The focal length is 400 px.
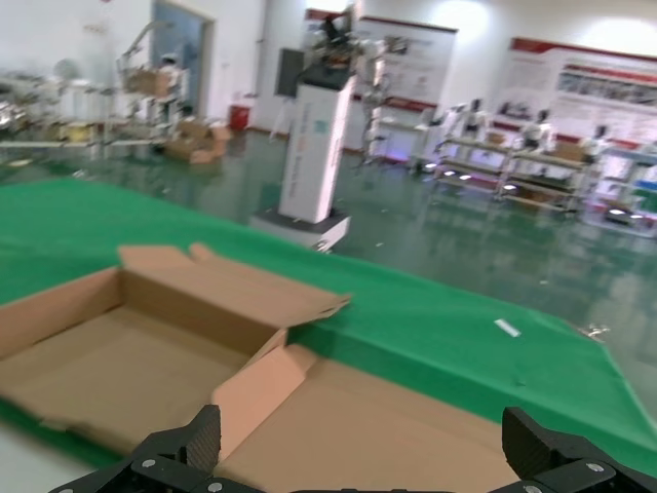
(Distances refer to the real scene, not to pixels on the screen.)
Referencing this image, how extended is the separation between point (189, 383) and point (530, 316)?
0.572 m

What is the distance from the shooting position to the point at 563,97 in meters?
5.830

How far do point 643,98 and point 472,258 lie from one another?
433.8 cm

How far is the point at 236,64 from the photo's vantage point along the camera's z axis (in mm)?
6621

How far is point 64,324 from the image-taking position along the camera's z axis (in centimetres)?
45.1

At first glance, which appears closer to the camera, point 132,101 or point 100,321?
point 100,321

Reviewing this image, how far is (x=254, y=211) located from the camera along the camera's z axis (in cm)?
368.2

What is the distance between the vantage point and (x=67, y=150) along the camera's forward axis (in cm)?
435.3

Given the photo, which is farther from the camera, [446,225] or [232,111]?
[232,111]

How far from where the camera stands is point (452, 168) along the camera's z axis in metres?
6.112

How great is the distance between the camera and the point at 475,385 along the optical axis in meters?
0.480

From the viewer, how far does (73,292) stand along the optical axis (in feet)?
1.500

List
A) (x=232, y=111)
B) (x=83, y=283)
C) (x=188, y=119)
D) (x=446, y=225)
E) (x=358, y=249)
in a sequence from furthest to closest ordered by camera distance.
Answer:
(x=232, y=111), (x=188, y=119), (x=446, y=225), (x=358, y=249), (x=83, y=283)

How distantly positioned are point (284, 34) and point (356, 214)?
422.6 centimetres

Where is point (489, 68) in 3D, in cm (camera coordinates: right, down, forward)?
(238.3, -271.8, 600.4)

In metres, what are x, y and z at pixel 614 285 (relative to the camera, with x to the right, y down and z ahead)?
(2.504, 0.318, 3.513)

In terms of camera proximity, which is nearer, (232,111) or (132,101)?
(132,101)

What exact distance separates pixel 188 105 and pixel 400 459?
22.053ft

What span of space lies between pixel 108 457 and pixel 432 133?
643.1 cm

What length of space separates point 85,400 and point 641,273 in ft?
15.990

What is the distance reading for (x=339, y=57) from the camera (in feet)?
8.391

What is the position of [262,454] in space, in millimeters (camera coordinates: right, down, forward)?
(-56, 169, 329)

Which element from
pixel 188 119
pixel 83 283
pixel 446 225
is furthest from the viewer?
pixel 188 119
